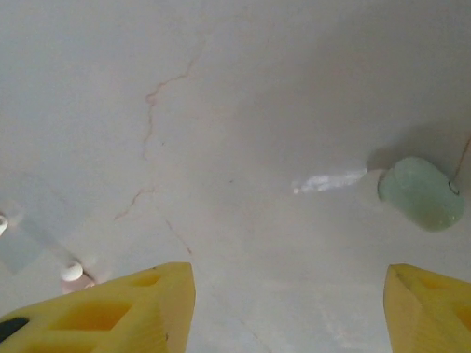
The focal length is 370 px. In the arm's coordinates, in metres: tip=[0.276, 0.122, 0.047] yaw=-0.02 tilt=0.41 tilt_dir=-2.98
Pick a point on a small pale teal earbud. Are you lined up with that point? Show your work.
Small pale teal earbud: pixel (413, 186)
Spot straight below the gripper: (331, 202)
Gap right in the image ≈ 0.024 m
Gap up in the image ≈ 0.017 m
Image right, in the arm's axes = (cos(yaw), sin(yaw)) = (cos(-0.02), sin(-0.02)) = (1.000, -0.020)
Image up, in the arm's axes = (-sin(yaw), cos(yaw)) = (0.020, 1.000)
Move = gap right * image right + gap up * image up = 0.024 * (1.000, -0.020) + 0.017 * (0.020, 1.000) = (0.024, 0.017) m
New position = tip + move = (0.276, 0.122) + (0.024, 0.017) = (0.300, 0.139) m
Length of the move = sqrt(0.024^2 + 0.017^2) = 0.029 m
Lined up (within 0.02 m)? 0.029 >= 0.02, so no
